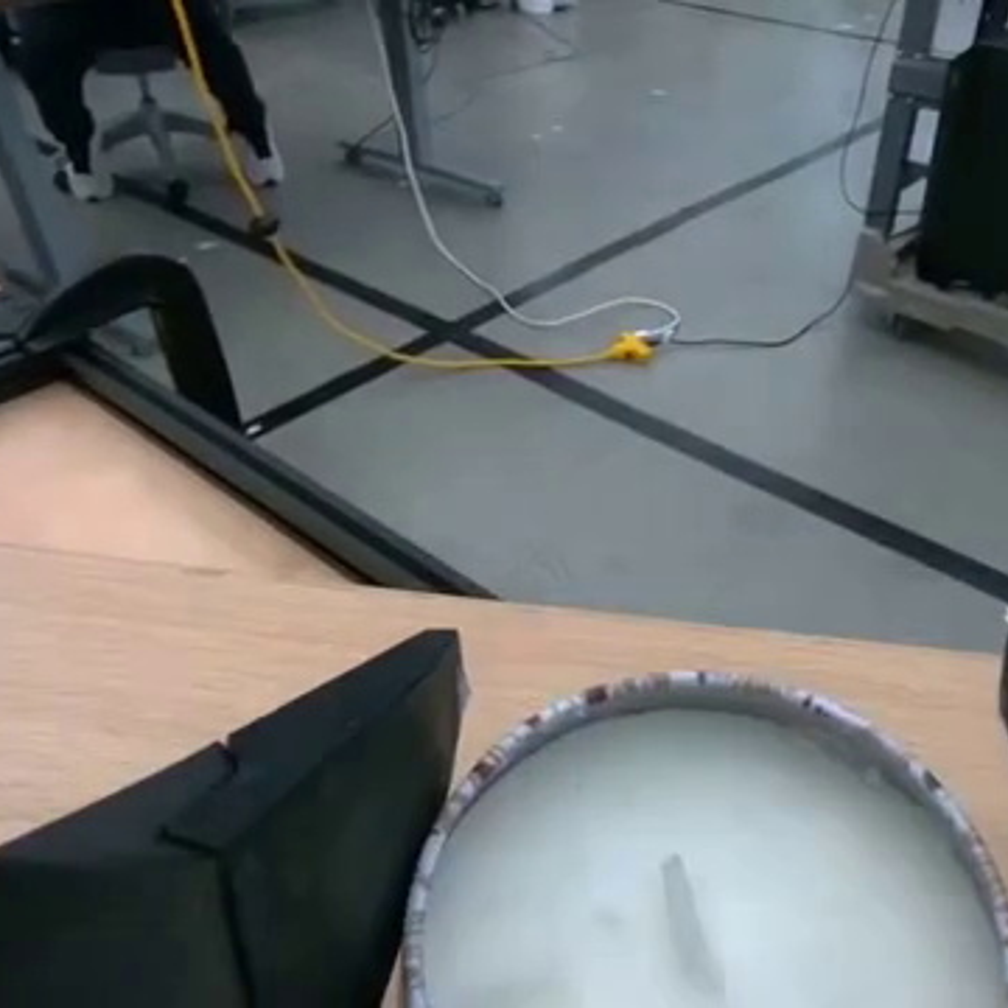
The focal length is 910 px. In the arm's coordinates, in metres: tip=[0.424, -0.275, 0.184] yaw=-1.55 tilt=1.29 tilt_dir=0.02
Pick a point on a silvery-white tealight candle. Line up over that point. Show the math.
Silvery-white tealight candle: at (707, 838)
Spot straight below the gripper: (727, 665)
Offset right in the picture ≈ -0.003 m
Offset up in the picture ≈ -0.021 m
Picture right, in the arm's axes = (cos(yaw), sin(yaw)) = (cos(-1.55), sin(-1.55)) = (0.021, -1.000)
Picture up, in the arm's axes = (-sin(yaw), cos(yaw)) = (1.000, 0.021)
Move = offset right × picture right + offset up × picture up = -0.003 × (0.021, -1.000) + (-0.021) × (1.000, 0.021) = (-0.021, 0.003) m
New position = tip + move = (0.424, -0.275) + (-0.021, 0.003) = (0.403, -0.272) m
Distance to move = √((-0.021)² + 0.003²) = 0.021 m
Lined up before the move (within 0.02 m)? 0.021 ≥ 0.02, so no
